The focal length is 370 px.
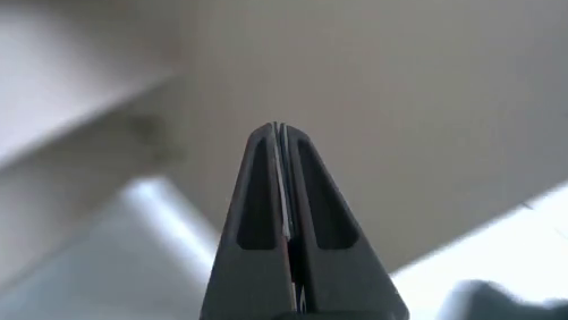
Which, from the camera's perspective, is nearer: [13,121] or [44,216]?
[13,121]

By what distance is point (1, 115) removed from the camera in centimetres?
33.7

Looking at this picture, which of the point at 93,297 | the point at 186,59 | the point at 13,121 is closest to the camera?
the point at 13,121

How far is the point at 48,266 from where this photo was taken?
0.657m

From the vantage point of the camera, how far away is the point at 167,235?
0.805 metres

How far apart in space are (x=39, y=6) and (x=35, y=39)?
59 millimetres

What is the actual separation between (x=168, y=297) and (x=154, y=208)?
7.68 inches

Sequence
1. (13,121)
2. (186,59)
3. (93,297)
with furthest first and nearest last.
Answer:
(93,297)
(186,59)
(13,121)

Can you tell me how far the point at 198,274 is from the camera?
79.9cm

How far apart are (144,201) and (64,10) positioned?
46.6 centimetres

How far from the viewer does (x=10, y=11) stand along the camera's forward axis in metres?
0.404

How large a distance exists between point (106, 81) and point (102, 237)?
0.438m

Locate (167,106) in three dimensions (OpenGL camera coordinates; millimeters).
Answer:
(-172, 79, -530)

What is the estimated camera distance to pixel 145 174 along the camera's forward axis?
67.7 cm

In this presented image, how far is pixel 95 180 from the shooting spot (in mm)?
626

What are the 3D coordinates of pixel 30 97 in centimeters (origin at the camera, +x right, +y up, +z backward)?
(-26.4, 6.5, -36.1)

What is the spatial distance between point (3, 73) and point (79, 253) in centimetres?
44.8

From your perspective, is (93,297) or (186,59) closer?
(186,59)

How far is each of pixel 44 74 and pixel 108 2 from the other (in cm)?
14.8

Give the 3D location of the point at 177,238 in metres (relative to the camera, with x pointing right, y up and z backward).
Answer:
(-0.239, -0.176, -0.811)

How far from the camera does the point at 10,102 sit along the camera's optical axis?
34.7cm

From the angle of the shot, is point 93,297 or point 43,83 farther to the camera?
point 93,297

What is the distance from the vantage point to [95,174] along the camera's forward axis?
2.070ft
